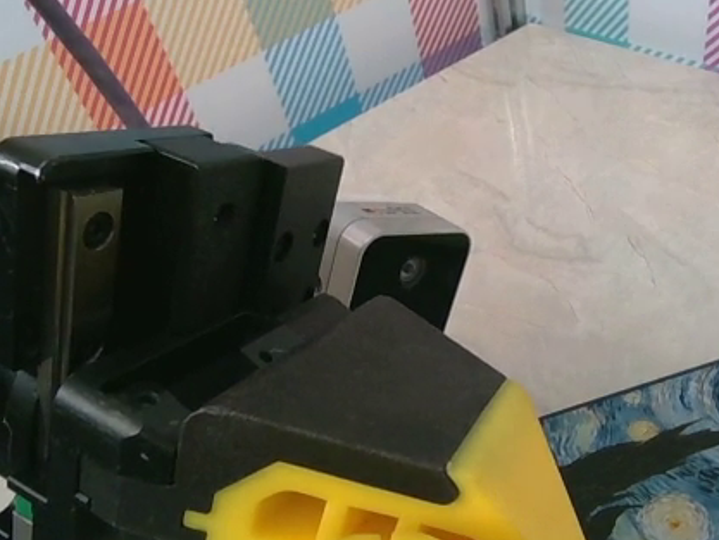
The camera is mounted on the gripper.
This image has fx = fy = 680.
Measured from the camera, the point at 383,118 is 67.0 cm away.
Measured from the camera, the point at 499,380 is 11.9 cm away.
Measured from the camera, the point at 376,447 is 9.1 cm away.
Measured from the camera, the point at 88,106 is 61.8 cm away.
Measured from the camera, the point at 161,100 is 64.8 cm away.
